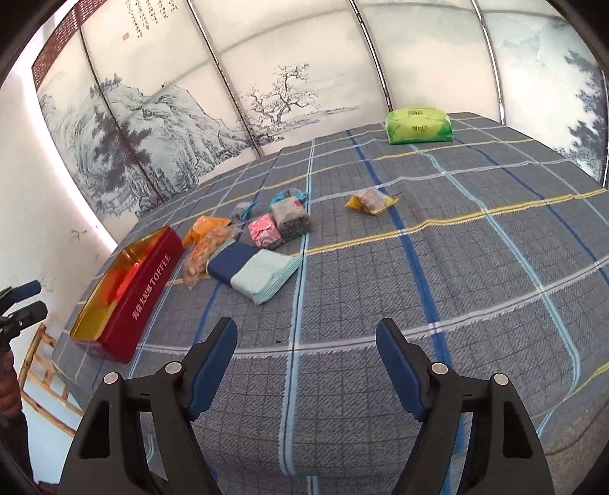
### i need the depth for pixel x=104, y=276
33.2 centimetres

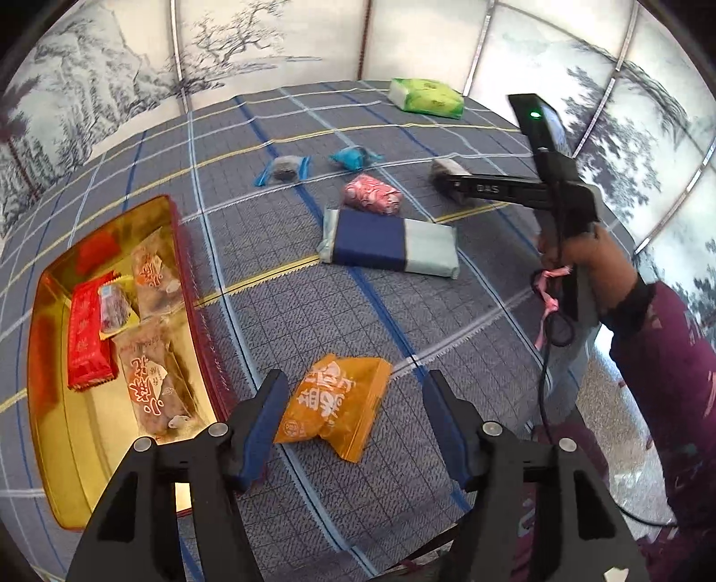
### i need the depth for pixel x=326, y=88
46.9 centimetres

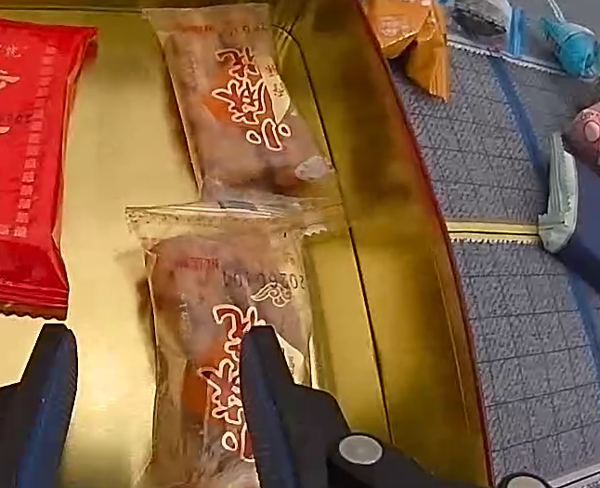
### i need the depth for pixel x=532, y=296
23.2 centimetres

